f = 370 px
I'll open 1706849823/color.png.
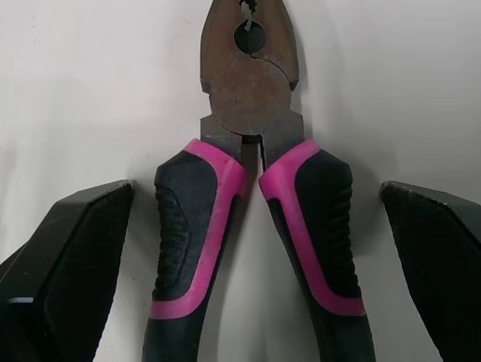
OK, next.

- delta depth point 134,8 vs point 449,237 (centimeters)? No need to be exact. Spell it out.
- four centimetres
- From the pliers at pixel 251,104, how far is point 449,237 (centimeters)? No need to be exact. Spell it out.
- five centimetres
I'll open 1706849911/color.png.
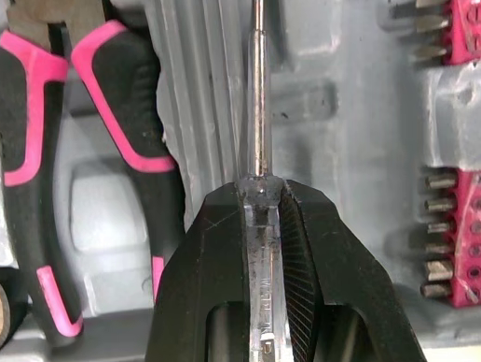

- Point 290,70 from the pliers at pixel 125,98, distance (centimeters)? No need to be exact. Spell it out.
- five centimetres
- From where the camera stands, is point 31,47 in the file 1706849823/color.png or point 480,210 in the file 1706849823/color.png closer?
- point 480,210 in the file 1706849823/color.png
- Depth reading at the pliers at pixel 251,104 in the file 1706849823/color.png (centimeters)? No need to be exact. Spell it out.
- nine centimetres
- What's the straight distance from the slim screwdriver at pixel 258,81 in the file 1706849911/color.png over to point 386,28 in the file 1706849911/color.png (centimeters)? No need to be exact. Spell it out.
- four centimetres
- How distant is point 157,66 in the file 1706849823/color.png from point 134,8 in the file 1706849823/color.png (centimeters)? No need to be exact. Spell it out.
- two centimetres
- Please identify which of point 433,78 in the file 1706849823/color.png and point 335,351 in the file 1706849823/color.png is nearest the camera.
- point 335,351 in the file 1706849823/color.png
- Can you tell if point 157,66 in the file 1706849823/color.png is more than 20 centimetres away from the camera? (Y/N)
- N
